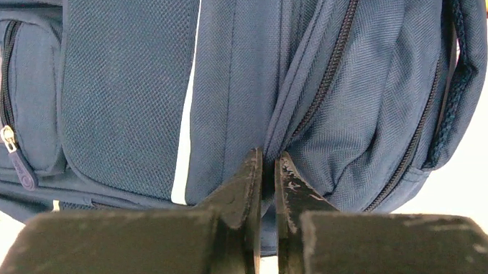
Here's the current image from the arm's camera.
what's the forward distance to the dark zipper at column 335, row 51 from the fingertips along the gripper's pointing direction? approx. 1.1 inches
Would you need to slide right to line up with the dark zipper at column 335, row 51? yes
